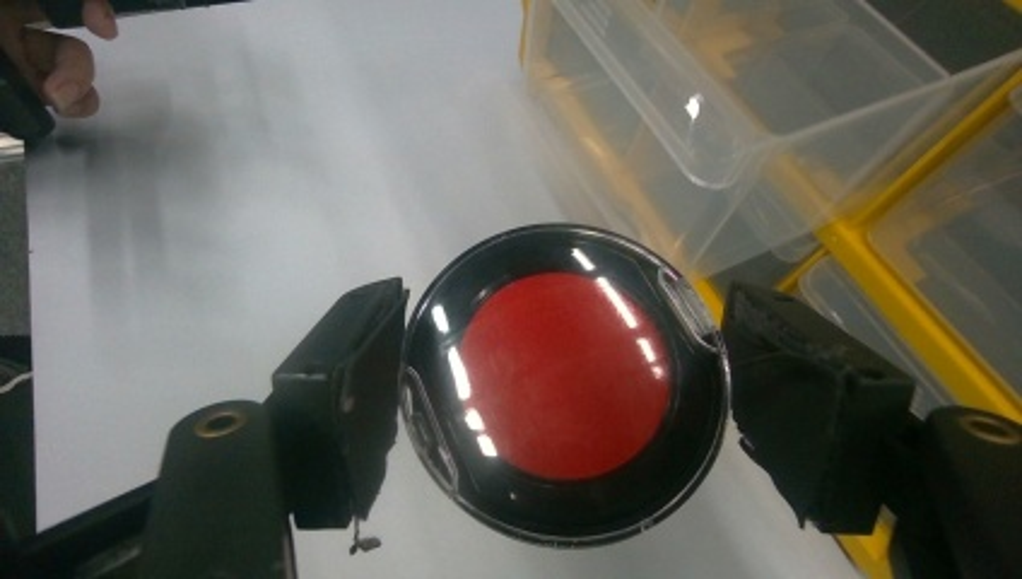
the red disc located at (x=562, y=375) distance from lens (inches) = 3.2
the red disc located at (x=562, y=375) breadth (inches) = 1.3
